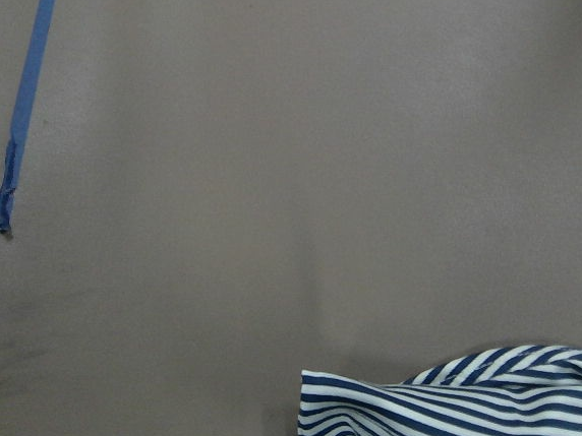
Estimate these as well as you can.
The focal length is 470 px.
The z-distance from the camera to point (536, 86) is 10.0 inches.
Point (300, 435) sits 7.3 inches from the camera.
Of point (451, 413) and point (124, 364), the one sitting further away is point (124, 364).
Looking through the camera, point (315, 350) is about 8.3 inches away.
